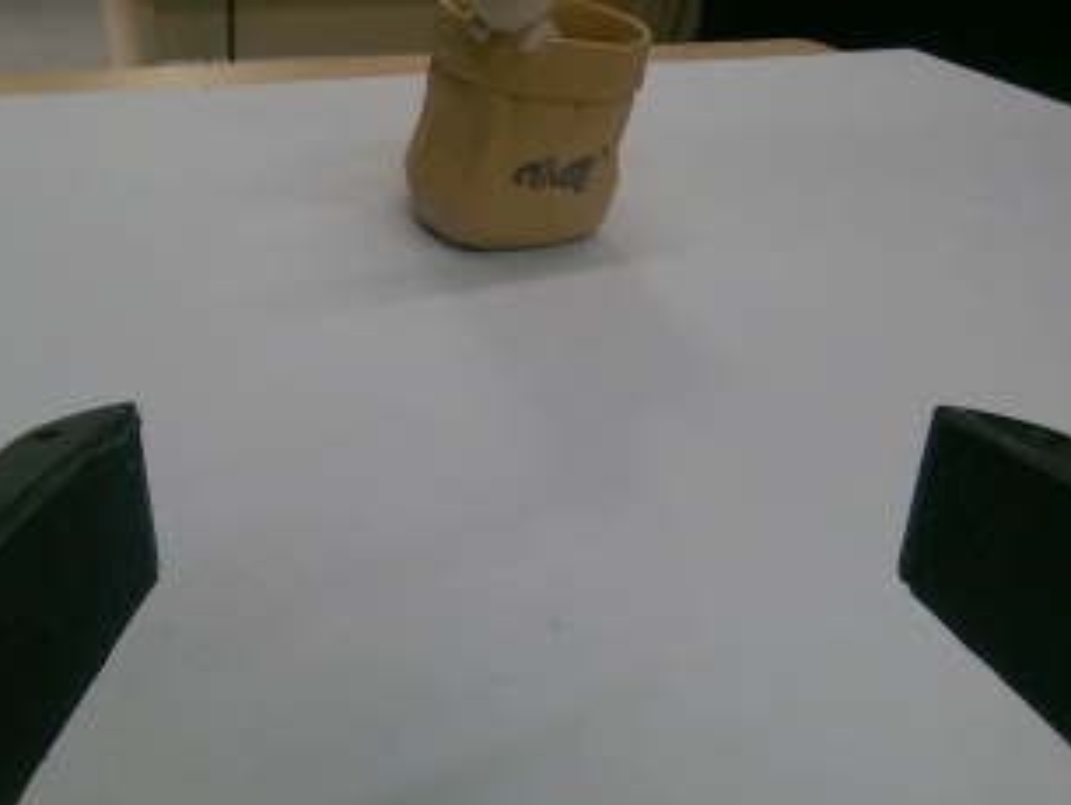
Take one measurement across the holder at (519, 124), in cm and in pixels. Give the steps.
True span ≈ 7.1 cm
Edge pixels: (424, 103), (616, 143)
Span in pixels = √((616 - 424)² + (143 - 103)²) = 196 px
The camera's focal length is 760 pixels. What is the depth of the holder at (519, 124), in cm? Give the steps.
Depth = focal length · true span / span in pixels = 760 · 7.1 / 196 = 27.5 cm
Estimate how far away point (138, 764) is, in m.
0.136
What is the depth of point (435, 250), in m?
0.285
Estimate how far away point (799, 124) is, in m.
0.452
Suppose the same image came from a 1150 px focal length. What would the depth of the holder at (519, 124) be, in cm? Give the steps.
Depth = focal length · true span / span in pixels = 1150 · 7.1 / 196 = 41.7 cm
